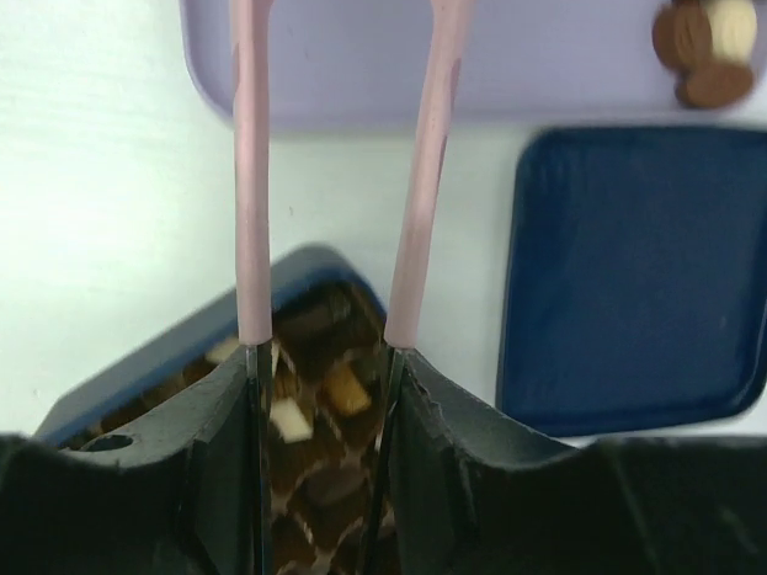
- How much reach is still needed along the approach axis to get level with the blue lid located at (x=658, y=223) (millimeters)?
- The blue lid located at (x=658, y=223) is 138 mm ahead.
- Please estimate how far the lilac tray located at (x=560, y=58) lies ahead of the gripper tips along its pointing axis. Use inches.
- 7.1 in from the fingertips.
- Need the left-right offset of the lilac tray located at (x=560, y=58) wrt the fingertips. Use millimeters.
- About 120 mm to the right.
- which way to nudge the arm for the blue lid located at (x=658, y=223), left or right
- It's right for the blue lid located at (x=658, y=223).
